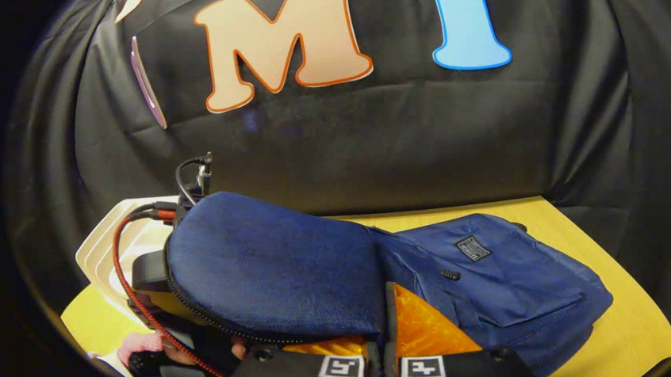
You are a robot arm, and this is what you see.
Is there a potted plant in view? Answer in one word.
No
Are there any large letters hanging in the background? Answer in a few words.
Yes, on the dark cloth
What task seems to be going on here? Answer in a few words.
Handling a blue backpack
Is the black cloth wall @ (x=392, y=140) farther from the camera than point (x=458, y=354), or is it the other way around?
black cloth wall @ (x=392, y=140)
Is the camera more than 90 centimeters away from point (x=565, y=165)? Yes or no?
No
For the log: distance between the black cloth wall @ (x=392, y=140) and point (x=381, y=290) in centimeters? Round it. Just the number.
44
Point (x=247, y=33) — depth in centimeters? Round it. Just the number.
44
